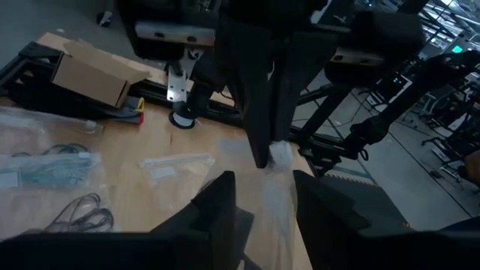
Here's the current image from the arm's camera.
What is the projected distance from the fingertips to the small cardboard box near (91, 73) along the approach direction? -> 32.2cm
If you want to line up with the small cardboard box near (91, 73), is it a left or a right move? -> left
